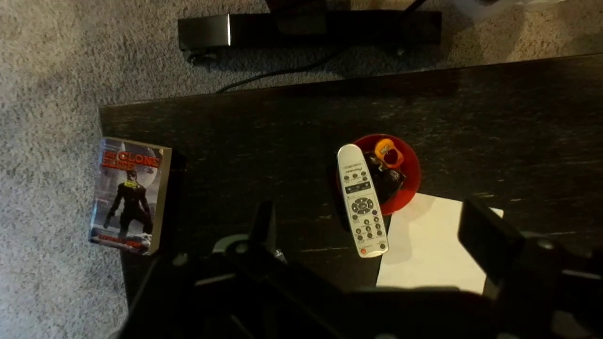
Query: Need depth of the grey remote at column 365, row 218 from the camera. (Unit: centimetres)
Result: 48.6 cm
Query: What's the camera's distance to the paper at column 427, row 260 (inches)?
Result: 21.6 in
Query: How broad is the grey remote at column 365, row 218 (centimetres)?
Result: 4.4 cm
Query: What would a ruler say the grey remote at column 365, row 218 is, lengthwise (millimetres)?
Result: 166 mm
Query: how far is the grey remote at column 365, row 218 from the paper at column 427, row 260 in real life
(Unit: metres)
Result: 0.148 m
